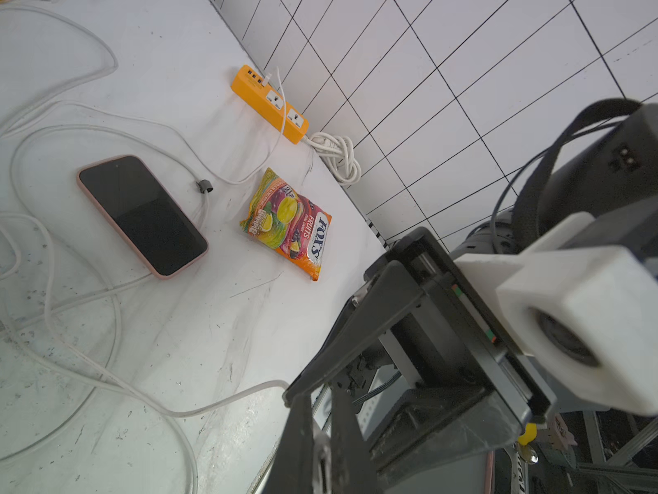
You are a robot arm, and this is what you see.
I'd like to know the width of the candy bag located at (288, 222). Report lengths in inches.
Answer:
5.6
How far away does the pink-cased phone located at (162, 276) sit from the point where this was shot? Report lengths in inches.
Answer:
12.6
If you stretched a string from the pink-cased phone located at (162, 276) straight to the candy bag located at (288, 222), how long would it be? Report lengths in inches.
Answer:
7.7
